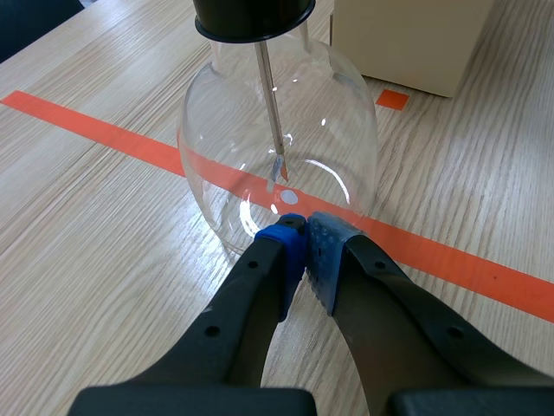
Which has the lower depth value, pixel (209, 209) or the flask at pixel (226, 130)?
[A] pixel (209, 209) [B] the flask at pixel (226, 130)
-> B
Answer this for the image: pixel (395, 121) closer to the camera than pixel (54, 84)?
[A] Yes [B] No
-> A
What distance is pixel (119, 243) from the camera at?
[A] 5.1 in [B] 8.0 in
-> B
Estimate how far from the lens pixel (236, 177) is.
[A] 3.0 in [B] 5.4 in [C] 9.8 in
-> B
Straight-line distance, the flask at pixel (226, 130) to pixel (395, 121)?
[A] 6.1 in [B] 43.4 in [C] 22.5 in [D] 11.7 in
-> A
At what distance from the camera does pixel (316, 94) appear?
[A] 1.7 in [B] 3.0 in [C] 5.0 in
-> C
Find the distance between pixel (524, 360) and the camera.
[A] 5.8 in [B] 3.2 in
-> A
